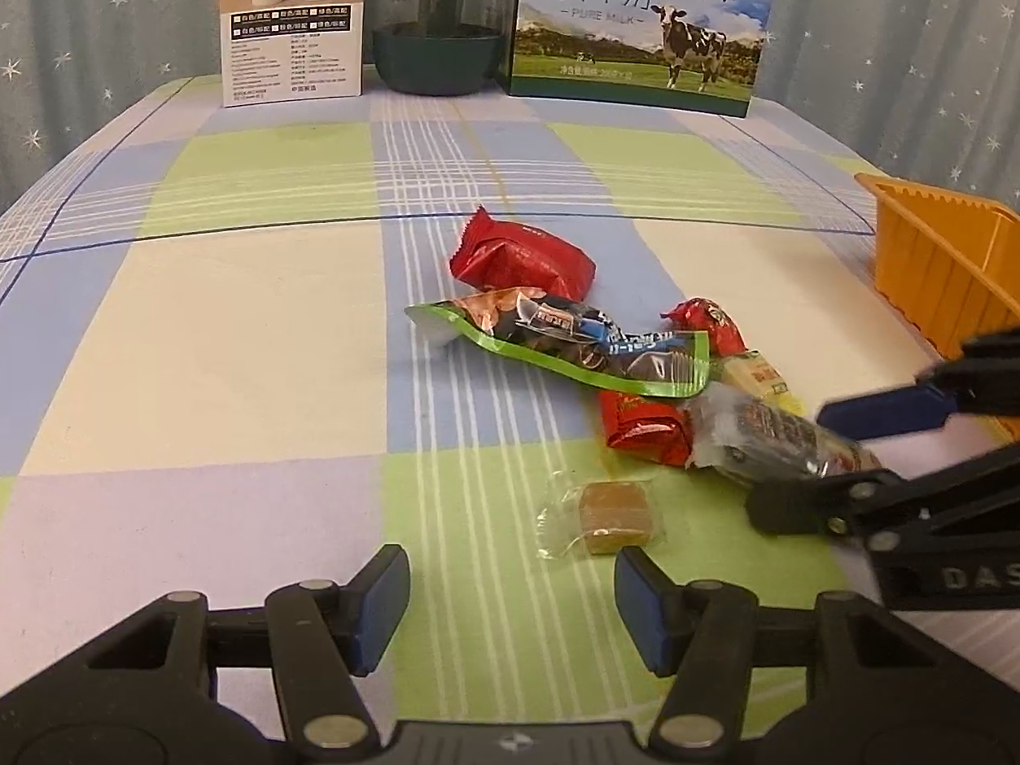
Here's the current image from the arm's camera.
The estimated length of the small red candy is 3.2 cm.
A grasp on the small red candy requires a jaw opening of about 2.0 cm.
The picture puts the milk carton box at (636,18) at a depth of 49.5 cm.
In the real scene, the dark jar at (441,26) and the big red packet at (523,262) are separated by 36.8 cm, point to point.
Of the small red candy and the dark jar, the one farther from the camera is the dark jar.
In this photo, of the white box at (295,10) and the green packet at (580,343), the one closer to the camera is the green packet.
